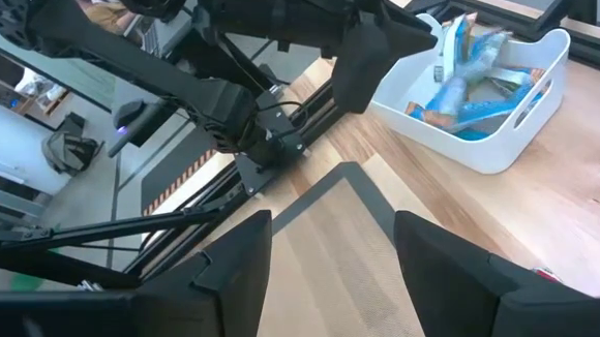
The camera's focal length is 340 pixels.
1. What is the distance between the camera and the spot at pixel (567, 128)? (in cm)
33.1 cm, roughly.
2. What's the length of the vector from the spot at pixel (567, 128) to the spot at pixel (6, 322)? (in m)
Straight line: 0.424 m.
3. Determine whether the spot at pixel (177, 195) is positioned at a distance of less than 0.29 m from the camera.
no
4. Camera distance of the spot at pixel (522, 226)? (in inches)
I'd estimate 12.3 in.
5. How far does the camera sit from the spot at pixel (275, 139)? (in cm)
53.6 cm from the camera.
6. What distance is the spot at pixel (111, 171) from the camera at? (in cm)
Estimated at 319.1 cm.
